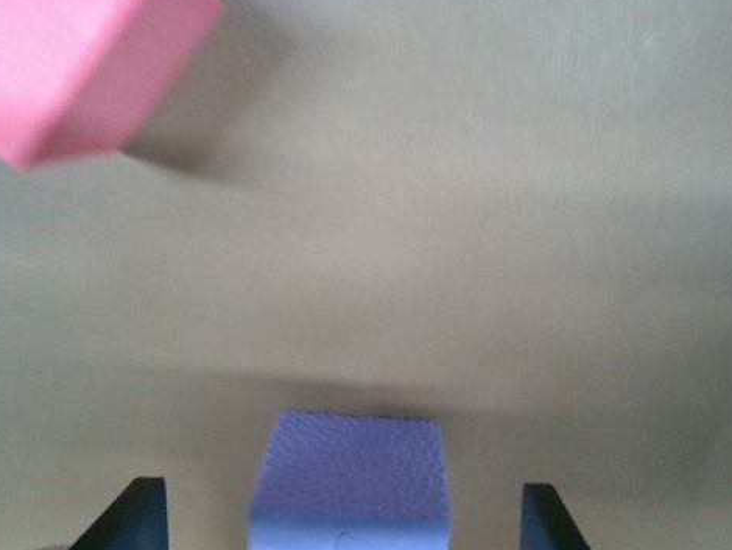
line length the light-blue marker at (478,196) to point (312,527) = light-blue marker not found
the lavender cube observed depth = 168 mm
